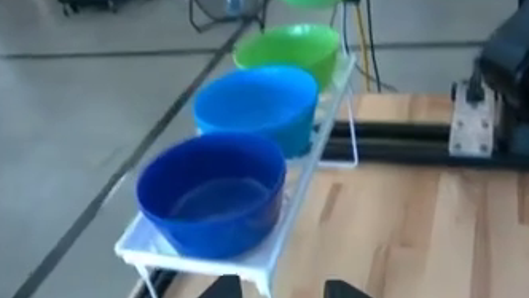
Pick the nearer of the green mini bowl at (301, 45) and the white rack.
the white rack
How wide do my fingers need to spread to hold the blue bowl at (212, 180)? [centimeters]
11.3 centimeters
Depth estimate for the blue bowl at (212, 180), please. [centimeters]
45.6 centimeters
